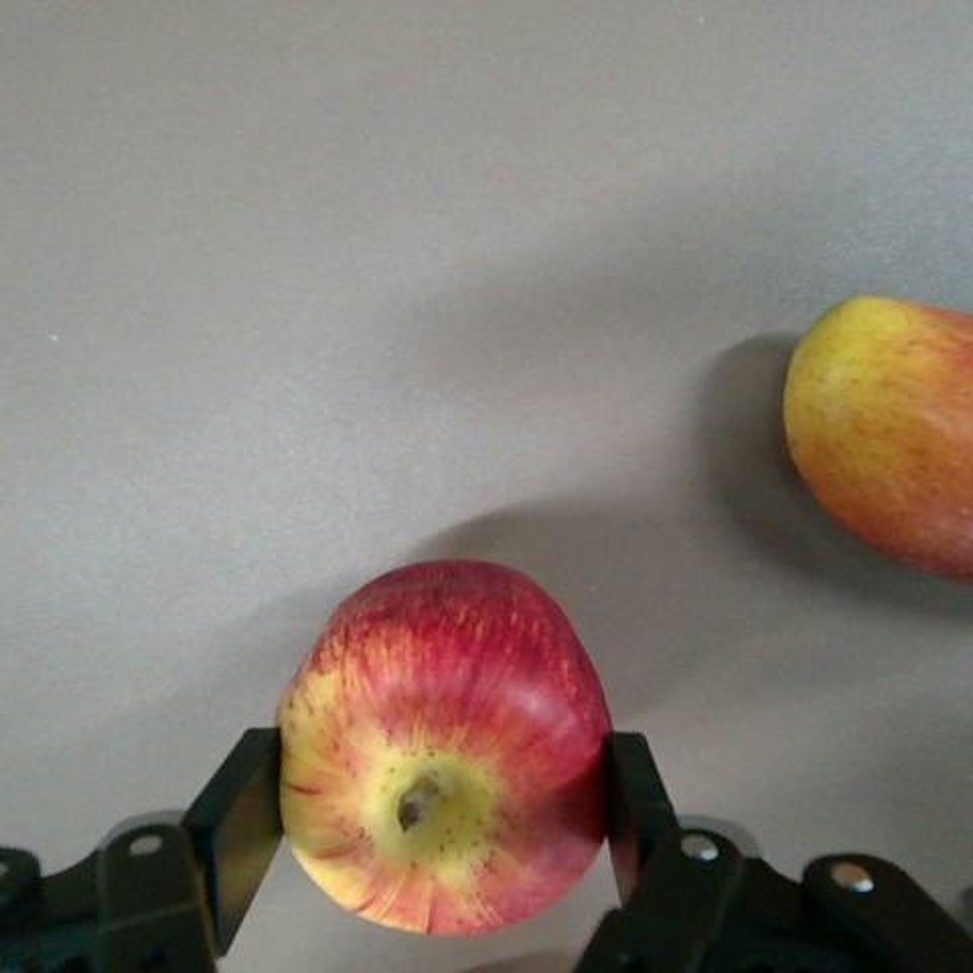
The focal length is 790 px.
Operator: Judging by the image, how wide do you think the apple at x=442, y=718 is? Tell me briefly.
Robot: A grasp on the apple at x=442, y=718 requires a jaw opening of about 0.061 m.
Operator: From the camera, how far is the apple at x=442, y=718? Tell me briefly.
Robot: The apple at x=442, y=718 has a depth from the camera of 0.142 m.
